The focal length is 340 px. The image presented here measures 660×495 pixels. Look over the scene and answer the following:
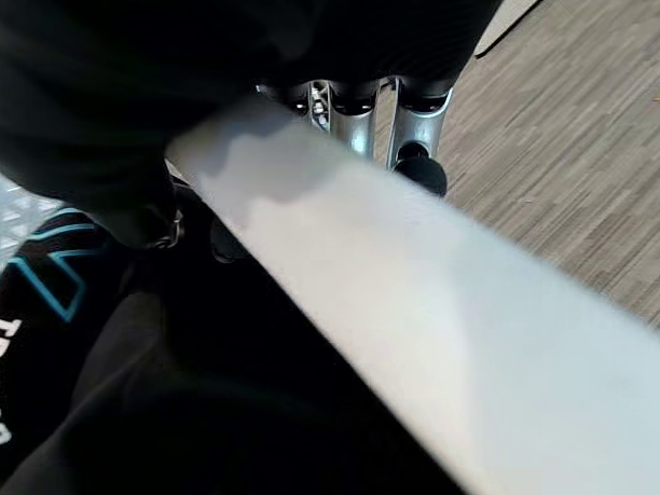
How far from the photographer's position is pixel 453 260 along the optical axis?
2.46 inches

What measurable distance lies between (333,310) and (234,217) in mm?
30

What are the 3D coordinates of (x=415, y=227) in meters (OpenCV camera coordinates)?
(0.016, -0.004, 0.063)

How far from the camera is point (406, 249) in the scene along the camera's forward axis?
0.063m

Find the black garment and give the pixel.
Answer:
[120, 395]

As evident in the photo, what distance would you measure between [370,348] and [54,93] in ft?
0.243

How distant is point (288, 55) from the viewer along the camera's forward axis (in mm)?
65

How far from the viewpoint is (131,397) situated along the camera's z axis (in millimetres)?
99

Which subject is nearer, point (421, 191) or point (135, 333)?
point (421, 191)

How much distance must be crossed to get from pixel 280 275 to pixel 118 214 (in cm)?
6.3

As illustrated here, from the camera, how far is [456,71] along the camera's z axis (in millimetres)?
77

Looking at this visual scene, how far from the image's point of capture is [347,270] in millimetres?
63

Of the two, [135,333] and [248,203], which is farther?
[135,333]

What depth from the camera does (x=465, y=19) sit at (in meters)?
0.064

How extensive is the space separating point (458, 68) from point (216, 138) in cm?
5.5

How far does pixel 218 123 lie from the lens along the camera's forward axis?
0.250ft

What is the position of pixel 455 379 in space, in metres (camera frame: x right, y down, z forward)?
(0.021, 0.022, 0.057)
